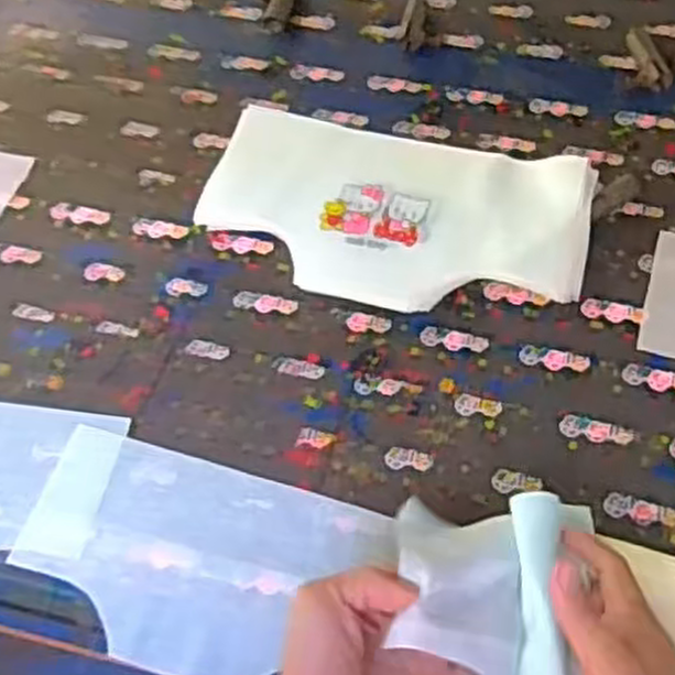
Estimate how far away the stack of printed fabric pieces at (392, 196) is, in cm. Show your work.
Opposite edges: (203, 188), (587, 249)
Physical size ≈ 31.6 cm
Apparent size = √((587 − 203)² + (249 − 188)²) = 389 px
Focal length ≈ 870 px
Depth = focal length × physical size ÷ apparent size = 870 × 31.6 ÷ 389 = 70.7 cm
